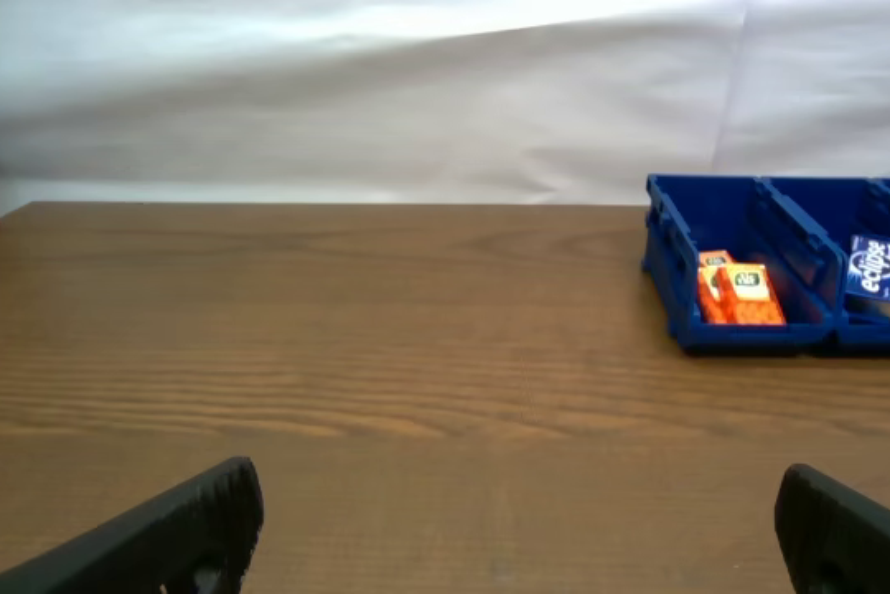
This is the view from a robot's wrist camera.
the orange box at x=747, y=294 forward separation from the gripper tips along the gripper's pointing direction = 28.4 centimetres
the orange box at x=747, y=294 left/right of gripper = Right
